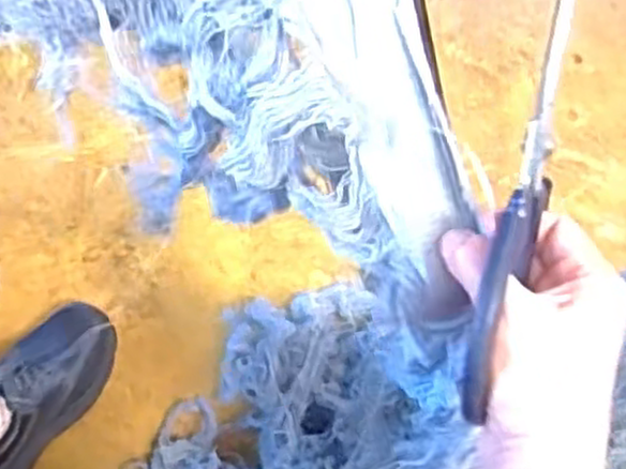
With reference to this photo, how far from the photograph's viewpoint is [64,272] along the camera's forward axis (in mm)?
989

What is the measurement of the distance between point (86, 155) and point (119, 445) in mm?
413

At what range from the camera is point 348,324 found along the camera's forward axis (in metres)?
0.917

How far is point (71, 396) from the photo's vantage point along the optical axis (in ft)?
2.749

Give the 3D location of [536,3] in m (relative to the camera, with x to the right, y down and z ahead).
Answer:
(0.351, -0.362, 1.284)

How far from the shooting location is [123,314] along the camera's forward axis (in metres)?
0.951

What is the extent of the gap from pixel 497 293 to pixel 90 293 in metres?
0.739

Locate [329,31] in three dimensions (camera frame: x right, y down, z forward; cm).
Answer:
(0.7, -8.9, 35.7)

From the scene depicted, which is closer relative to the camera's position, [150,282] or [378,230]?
[378,230]

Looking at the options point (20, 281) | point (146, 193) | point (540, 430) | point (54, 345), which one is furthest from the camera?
point (20, 281)

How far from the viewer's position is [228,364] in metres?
0.869

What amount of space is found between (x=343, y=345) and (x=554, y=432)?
0.591 m

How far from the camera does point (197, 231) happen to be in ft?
3.449

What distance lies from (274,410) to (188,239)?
0.304 m

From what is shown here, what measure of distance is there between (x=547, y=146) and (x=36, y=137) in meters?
0.909

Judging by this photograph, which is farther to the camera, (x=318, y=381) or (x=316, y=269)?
(x=316, y=269)

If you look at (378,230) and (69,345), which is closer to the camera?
(378,230)

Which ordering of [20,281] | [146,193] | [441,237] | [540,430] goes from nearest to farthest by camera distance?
[540,430]
[441,237]
[146,193]
[20,281]

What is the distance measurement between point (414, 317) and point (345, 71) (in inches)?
4.67

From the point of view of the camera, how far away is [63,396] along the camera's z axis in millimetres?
831

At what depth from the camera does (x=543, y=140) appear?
32.9 cm

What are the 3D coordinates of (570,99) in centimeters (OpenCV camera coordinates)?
(38.1, -20.0, 120.3)

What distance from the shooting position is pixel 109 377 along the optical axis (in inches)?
35.51
